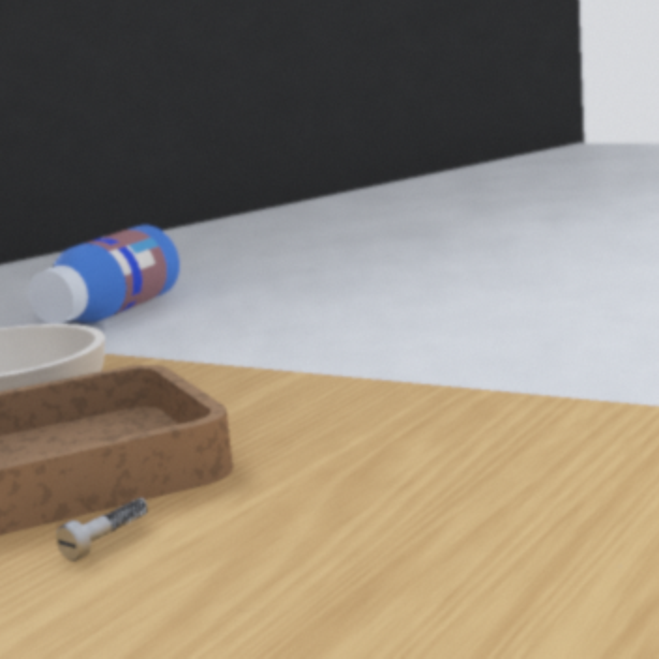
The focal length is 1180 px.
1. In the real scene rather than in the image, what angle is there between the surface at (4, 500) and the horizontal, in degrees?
90
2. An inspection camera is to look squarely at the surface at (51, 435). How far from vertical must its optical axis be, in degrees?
1
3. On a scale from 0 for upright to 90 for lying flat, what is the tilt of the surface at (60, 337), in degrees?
10
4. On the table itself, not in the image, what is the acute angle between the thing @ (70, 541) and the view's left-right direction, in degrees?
54
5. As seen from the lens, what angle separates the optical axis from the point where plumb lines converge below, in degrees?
76
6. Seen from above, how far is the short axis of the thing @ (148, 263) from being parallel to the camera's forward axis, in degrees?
66
